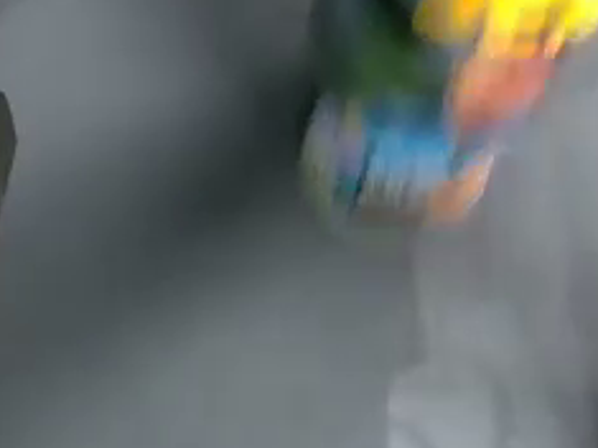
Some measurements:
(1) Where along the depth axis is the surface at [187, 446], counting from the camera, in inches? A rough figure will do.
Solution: 9in.
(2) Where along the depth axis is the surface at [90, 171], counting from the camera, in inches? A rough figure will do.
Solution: 11in.
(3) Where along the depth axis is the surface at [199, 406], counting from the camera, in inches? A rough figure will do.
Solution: 10in.
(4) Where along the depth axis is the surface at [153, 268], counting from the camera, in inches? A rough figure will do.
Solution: 10in.
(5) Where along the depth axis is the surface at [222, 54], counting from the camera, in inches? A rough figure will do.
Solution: 11in.
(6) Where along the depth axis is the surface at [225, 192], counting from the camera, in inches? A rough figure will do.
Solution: 11in.
